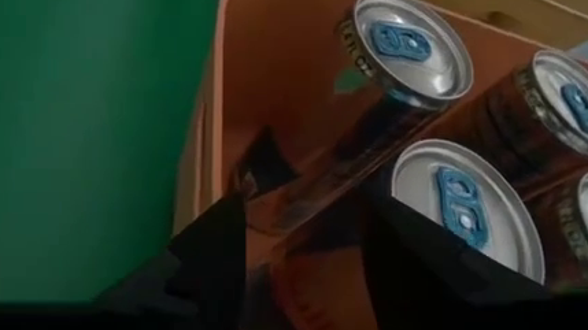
Query: Would cropping away the right half of this picture keep the dark can at x=411, y=67 in view?
Result: no
Query: If a robot used the dark can at x=411, y=67's position as its estimate of where the dark-topped can at x=572, y=115 is, which way would that estimate be off in the image, left or right?
Result: left
